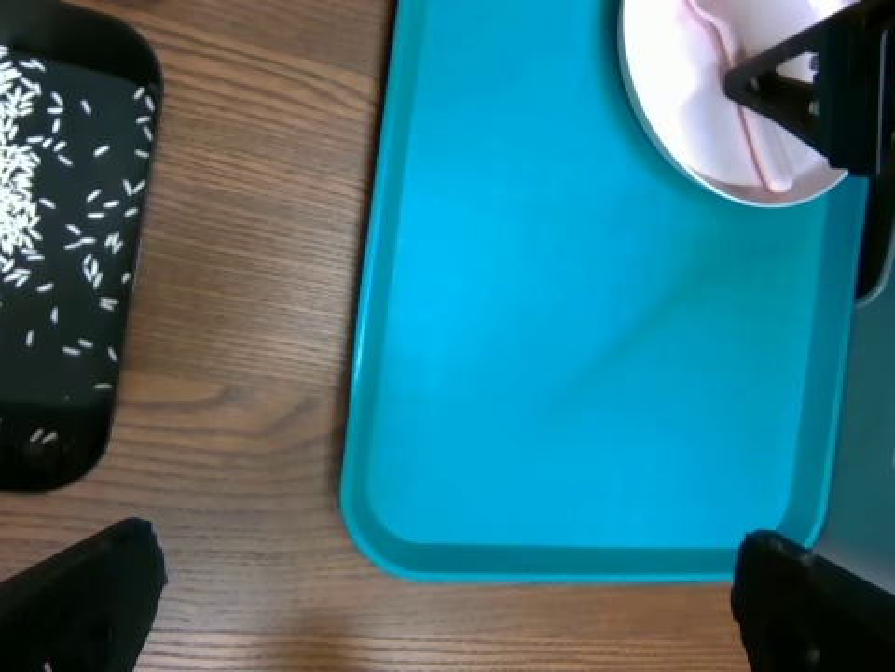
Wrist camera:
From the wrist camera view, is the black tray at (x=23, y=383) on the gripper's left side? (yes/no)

Yes.

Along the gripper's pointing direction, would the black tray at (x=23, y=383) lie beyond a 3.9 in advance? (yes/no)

Yes.

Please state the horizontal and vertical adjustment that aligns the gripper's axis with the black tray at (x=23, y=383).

7.3 in to the left, 2.4 in down.

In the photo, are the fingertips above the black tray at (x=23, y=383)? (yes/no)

No.

